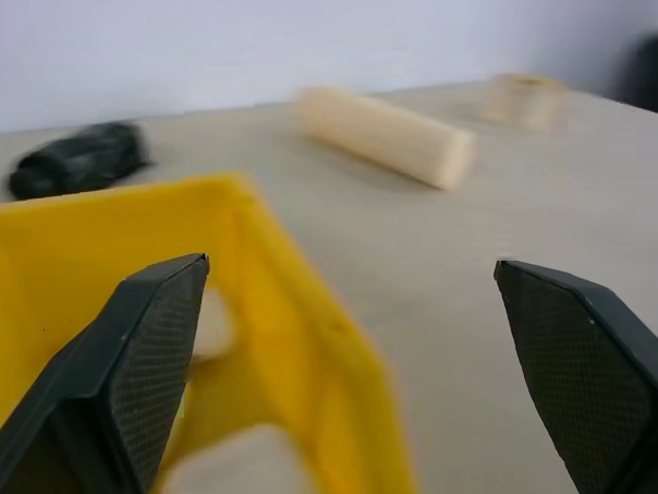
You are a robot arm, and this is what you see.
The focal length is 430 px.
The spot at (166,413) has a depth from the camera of 7.4 centimeters.
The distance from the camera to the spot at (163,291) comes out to 7.3 centimeters.
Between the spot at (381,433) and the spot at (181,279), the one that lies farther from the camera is the spot at (381,433).
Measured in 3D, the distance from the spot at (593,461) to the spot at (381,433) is 6.2 centimeters.
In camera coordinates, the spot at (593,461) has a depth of 6.7 centimeters.
